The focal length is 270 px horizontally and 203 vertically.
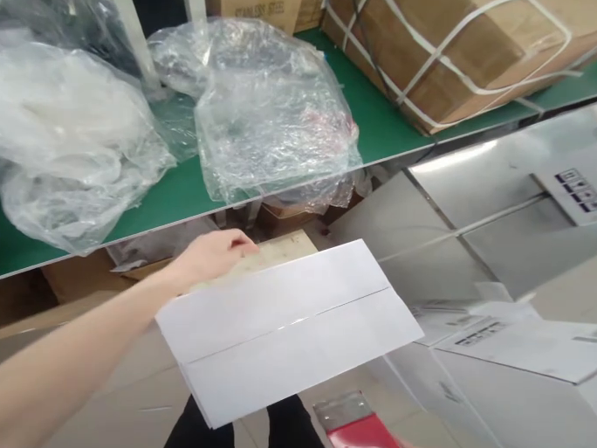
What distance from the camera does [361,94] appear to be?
0.869 metres

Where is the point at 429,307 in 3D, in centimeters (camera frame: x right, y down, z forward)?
(50.6, 43.3, 105.0)

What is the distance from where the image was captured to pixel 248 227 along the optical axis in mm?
1224

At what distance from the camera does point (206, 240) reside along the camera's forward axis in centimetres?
34.2

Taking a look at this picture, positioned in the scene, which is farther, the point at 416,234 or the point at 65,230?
the point at 416,234

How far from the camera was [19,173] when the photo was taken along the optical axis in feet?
1.533

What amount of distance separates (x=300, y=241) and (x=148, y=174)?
605 millimetres

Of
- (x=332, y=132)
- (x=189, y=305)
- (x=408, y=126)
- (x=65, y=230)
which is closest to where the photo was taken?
(x=189, y=305)

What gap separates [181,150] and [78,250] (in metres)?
0.350

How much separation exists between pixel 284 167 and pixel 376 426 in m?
0.574

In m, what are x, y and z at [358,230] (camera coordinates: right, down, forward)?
(0.227, 0.039, 1.096)

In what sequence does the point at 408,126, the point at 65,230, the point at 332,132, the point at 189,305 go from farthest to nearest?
the point at 408,126
the point at 332,132
the point at 65,230
the point at 189,305

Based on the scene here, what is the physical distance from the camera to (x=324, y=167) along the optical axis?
24.25 inches

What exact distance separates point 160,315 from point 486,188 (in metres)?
0.932

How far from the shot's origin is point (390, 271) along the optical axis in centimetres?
100.7

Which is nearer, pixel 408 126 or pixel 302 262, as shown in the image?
pixel 302 262

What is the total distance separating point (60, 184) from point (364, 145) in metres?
0.757

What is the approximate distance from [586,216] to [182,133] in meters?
1.087

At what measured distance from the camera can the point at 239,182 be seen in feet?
1.988

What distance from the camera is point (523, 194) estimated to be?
0.867 meters

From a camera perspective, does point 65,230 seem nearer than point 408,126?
Yes

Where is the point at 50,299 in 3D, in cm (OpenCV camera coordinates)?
(-73.8, 29.1, 71.8)

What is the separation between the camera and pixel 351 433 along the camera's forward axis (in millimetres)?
271
